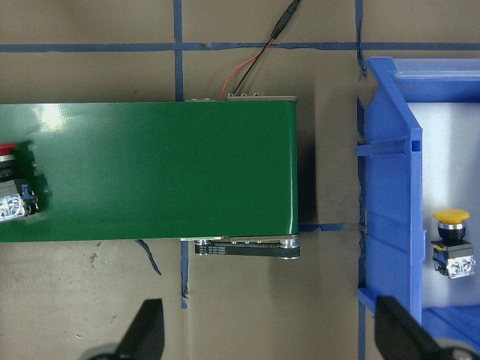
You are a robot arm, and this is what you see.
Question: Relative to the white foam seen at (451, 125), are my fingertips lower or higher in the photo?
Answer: The fingertips are lower in the photo.

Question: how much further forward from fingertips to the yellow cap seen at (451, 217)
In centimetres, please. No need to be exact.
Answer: 25 cm.

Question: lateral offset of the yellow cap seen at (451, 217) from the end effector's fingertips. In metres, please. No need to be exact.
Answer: Probably 0.24 m right.

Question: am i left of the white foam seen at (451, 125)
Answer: Yep.

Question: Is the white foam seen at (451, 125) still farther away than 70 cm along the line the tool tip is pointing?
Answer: Nope.

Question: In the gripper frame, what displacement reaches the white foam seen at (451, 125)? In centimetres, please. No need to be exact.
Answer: Shift 25 cm right, 9 cm up and 29 cm forward.

